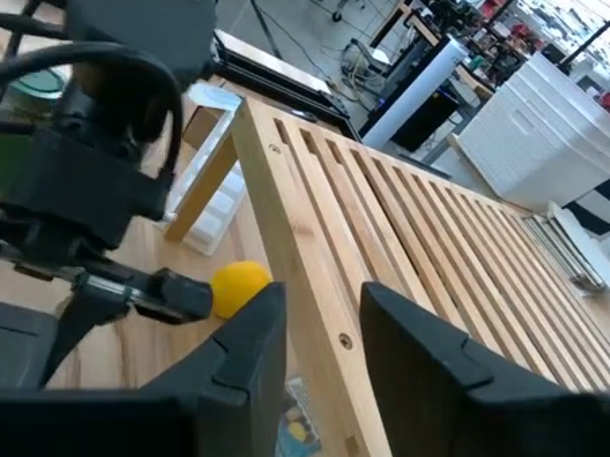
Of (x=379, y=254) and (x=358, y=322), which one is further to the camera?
(x=379, y=254)

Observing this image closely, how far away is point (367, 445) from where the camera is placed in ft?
0.598

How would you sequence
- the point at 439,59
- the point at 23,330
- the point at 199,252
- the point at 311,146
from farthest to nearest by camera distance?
the point at 439,59 → the point at 199,252 → the point at 311,146 → the point at 23,330

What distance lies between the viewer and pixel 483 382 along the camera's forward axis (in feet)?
0.201

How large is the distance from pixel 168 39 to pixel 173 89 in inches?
0.86

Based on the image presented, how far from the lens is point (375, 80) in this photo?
159.96 inches

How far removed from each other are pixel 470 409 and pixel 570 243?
1343 mm

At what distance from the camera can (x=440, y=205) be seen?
1.366ft

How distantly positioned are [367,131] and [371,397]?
249.3cm

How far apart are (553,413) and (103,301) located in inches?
8.08

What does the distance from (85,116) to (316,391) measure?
6.66 inches

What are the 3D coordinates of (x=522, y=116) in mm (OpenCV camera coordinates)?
(617, -318, 1262)

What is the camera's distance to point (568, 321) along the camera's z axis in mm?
415

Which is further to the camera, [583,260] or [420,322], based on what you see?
[583,260]

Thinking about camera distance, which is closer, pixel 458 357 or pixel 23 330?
pixel 458 357

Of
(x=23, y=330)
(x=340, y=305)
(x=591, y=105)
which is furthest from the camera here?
(x=591, y=105)

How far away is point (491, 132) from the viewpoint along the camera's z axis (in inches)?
52.73

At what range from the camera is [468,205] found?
474 millimetres

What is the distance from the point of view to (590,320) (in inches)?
18.03

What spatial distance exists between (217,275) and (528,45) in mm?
4499

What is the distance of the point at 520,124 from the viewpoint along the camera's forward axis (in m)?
1.267

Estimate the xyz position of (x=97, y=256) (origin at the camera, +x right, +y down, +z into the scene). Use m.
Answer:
(-0.101, 0.014, 0.209)

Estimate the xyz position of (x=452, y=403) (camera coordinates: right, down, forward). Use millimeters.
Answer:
(21, 26, 65)
